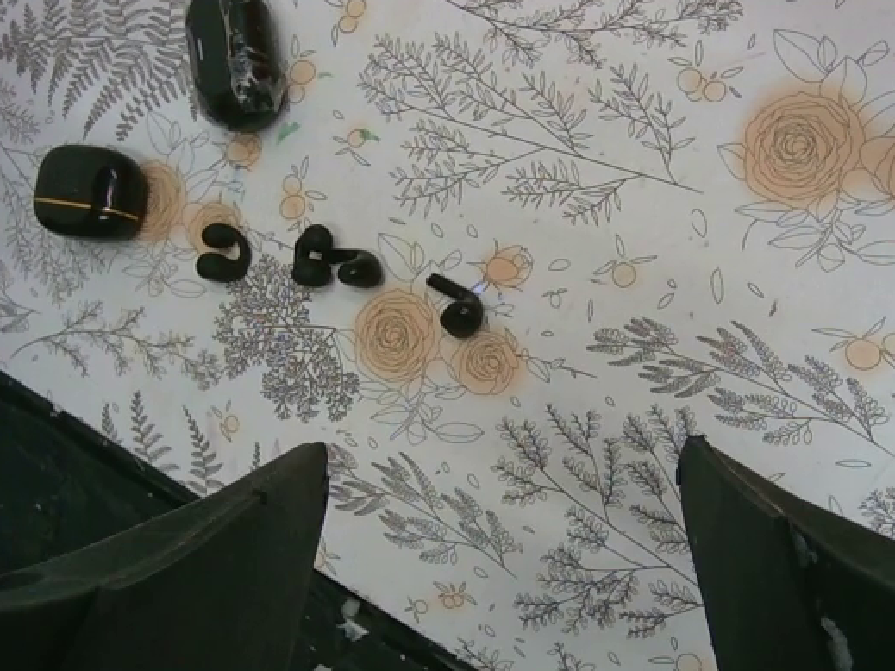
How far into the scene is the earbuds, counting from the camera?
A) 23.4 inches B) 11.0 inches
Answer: B
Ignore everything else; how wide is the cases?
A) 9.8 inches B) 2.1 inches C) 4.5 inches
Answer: B
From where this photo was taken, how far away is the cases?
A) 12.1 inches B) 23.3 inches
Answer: A
